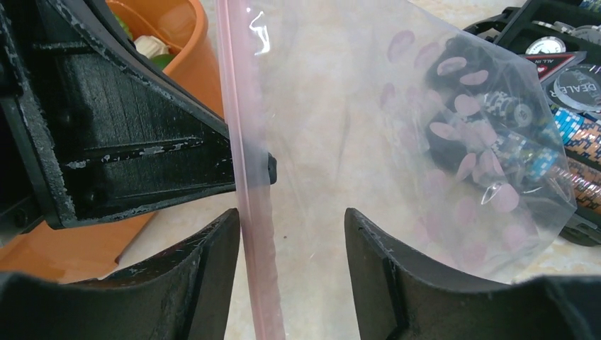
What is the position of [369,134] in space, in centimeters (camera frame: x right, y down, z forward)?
(9.6, -5.2, 42.5)

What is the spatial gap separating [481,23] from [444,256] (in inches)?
13.42

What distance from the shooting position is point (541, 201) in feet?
1.026

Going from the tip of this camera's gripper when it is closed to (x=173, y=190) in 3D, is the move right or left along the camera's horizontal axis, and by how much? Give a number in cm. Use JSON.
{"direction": "left", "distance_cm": 4.9}

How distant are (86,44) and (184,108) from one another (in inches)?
1.41

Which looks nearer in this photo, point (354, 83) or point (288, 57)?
point (354, 83)

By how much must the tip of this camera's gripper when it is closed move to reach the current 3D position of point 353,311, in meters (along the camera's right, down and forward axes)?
(0.062, 0.133, 0.187)

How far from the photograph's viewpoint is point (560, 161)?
0.983 feet

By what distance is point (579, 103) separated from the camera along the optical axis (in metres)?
0.326

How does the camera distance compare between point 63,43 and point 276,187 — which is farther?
point 276,187

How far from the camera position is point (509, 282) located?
0.322 metres

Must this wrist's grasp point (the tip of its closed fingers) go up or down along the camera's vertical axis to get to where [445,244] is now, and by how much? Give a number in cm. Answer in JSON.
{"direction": "down", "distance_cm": 6.2}

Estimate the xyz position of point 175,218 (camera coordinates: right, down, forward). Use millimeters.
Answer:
(-173, 64, 421)

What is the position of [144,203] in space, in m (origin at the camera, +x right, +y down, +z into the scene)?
(-0.062, 0.012, 0.121)

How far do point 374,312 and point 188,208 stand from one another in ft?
1.232

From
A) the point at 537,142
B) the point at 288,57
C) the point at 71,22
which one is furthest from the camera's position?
the point at 288,57

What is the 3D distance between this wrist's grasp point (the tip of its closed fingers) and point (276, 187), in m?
0.268

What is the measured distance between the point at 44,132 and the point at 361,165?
35.1 centimetres

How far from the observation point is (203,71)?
34.7 centimetres

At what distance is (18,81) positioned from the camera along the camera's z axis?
0.299ft

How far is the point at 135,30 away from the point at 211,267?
503mm

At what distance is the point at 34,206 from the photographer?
10.4 centimetres

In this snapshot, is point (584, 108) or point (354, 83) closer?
point (584, 108)

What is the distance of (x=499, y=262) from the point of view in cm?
33.1

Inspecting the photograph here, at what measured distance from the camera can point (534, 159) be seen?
1.019ft

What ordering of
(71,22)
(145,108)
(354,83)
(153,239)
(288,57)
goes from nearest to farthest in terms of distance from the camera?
(71,22) → (145,108) → (153,239) → (354,83) → (288,57)

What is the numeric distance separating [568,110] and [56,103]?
0.435 metres
